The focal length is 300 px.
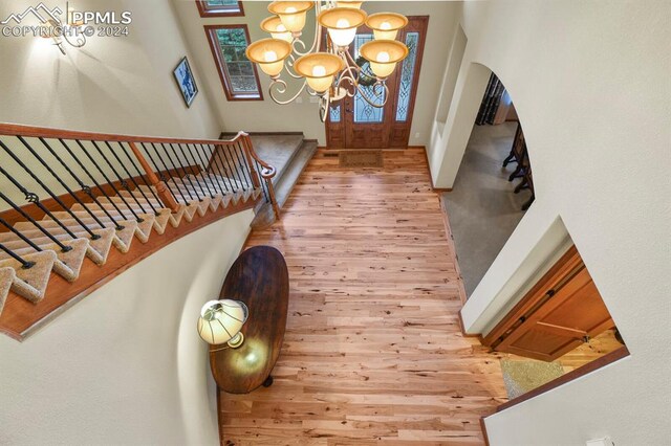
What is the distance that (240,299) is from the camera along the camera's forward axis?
330 centimetres

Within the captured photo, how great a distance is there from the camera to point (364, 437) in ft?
9.82

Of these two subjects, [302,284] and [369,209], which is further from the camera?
[369,209]

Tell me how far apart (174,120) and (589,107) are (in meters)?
4.98

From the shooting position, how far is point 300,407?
10.4ft

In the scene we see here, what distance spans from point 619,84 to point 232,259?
405 cm

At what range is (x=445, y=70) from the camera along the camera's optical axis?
4957mm

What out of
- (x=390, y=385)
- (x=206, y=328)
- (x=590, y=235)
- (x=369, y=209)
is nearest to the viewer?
(x=590, y=235)

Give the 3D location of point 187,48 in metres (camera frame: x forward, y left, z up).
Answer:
(4.93, 2.41, 2.84)

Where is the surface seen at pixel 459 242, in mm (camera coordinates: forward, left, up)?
(4516, -1853, -289)

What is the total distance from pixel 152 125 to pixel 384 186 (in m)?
3.71

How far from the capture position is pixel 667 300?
1203mm

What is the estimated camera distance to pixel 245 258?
368cm

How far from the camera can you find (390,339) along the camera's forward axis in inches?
141

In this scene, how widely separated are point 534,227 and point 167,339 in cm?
301

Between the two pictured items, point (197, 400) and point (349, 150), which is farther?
point (349, 150)

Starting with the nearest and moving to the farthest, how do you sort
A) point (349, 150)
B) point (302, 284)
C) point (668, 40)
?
point (668, 40), point (302, 284), point (349, 150)

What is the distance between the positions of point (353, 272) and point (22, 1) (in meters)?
4.47

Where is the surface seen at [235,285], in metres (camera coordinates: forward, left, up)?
(3.42, 1.13, -0.70)

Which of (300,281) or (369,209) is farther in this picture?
(369,209)

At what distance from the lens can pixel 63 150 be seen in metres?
3.26

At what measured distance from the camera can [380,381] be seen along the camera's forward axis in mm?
3295

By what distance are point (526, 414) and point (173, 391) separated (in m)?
2.77
